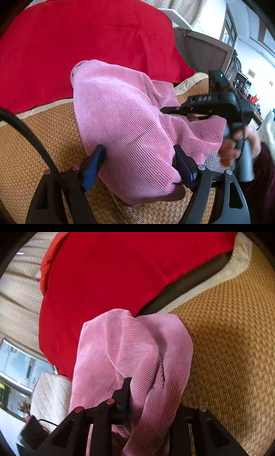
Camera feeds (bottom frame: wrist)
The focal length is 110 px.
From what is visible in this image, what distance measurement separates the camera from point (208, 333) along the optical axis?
0.351 ft

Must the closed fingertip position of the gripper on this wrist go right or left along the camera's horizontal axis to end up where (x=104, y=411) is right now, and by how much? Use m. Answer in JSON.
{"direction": "left", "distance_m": 0.025}

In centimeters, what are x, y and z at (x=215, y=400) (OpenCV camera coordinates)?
(7.3, 4.5, 7.4)

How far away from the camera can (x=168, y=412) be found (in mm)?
64

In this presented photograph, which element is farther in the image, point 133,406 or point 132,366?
point 132,366

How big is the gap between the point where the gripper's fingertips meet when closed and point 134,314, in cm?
18.4

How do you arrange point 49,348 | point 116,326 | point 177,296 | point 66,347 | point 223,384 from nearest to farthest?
point 223,384 → point 116,326 → point 177,296 → point 66,347 → point 49,348

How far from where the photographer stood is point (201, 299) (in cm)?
13.3

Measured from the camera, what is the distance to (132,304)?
9.54 inches

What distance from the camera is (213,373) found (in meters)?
0.09

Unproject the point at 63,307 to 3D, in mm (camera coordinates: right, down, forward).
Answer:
(-332, -198, 349)

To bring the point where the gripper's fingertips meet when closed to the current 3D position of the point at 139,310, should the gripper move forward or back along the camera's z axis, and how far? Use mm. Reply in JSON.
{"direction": "forward", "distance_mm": 117}

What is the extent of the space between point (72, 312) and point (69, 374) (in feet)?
1.57

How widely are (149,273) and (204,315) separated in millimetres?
156

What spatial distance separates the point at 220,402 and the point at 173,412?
5.3 cm

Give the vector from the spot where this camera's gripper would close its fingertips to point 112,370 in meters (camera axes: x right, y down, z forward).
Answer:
(-0.034, -0.014, -0.002)

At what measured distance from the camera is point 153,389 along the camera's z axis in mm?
79

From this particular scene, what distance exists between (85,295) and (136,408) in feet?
1.17

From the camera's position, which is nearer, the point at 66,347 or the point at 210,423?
the point at 210,423

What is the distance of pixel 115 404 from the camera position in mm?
73

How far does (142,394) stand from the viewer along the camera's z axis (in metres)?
0.08

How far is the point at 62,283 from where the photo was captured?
0.28 m

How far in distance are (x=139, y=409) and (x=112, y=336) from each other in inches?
3.64

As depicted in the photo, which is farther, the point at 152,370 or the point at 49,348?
the point at 49,348

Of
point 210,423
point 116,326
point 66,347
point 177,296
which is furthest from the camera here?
point 66,347

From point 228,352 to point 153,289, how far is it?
0.20 m

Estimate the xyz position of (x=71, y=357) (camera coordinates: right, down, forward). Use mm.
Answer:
(-377, 27, 499)
